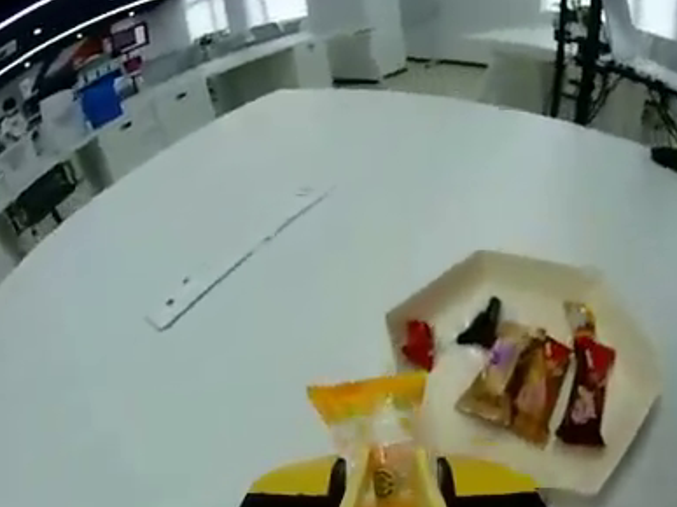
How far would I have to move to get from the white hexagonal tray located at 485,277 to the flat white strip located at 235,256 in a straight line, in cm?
28
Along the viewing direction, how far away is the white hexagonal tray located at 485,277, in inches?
12
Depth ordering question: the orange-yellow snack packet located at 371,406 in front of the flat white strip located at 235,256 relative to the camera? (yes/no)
yes
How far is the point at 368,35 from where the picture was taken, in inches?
140
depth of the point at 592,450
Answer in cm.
18
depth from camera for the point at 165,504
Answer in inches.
8
